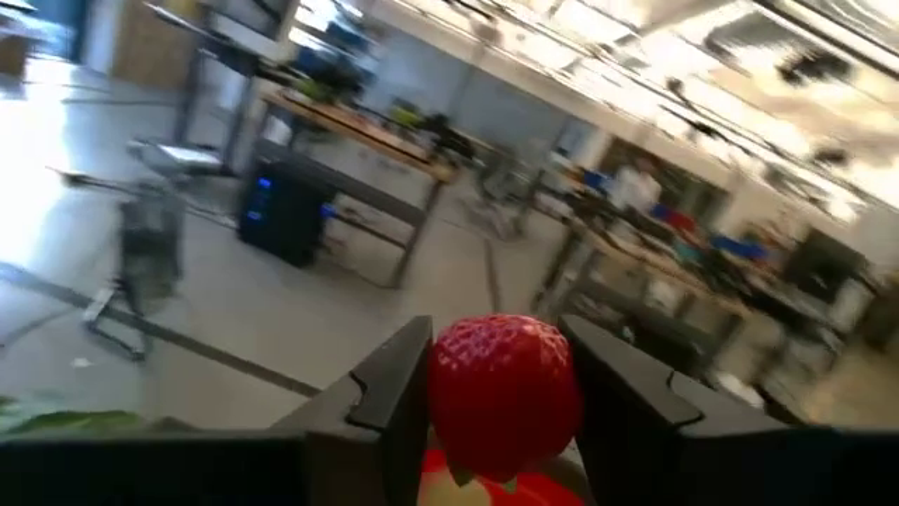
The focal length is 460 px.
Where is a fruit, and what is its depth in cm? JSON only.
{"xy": [503, 394], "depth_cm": 8.1}
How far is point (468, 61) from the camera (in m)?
4.305
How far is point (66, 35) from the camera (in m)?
4.272
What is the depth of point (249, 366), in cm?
189.6
